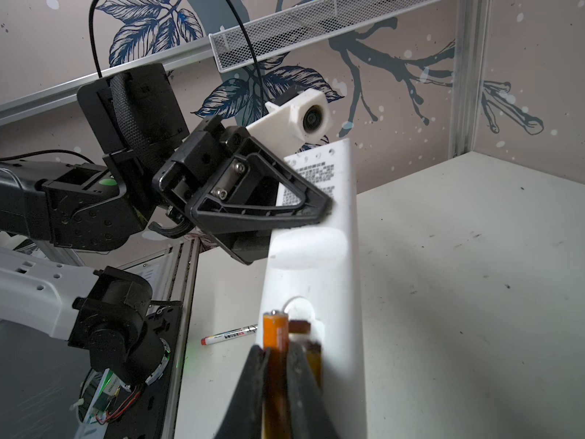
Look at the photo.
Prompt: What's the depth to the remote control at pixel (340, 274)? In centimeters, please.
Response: 11.3 centimeters

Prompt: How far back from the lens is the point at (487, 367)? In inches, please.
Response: 10.6 inches

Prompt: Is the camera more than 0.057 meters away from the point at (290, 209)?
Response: Yes

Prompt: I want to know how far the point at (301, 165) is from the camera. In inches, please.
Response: 6.3 inches

